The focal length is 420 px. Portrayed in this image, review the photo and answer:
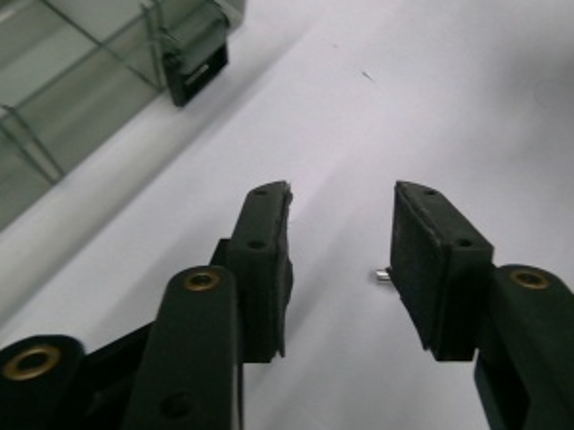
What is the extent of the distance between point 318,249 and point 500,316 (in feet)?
0.283

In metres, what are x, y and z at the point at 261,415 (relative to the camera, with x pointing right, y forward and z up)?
(-0.008, 0.127, -0.061)

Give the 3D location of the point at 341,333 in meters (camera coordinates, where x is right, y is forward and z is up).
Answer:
(0.019, 0.138, -0.040)

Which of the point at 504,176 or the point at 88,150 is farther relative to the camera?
the point at 504,176

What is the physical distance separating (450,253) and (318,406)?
8.4 cm

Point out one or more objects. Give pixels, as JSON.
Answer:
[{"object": "tiny metal stub", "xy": [379, 274]}]

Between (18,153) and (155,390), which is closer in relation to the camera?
(155,390)

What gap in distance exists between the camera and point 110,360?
6.5cm

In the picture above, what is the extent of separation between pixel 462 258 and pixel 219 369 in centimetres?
4.3

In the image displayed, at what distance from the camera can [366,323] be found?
141 mm

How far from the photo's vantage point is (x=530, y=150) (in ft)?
0.582

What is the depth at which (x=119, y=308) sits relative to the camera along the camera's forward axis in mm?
131

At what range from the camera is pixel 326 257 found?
14.7cm

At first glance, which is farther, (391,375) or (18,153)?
(391,375)

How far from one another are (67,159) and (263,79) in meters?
0.077

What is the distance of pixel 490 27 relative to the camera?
198mm

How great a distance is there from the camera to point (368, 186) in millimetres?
158

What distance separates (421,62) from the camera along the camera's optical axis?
0.183 m
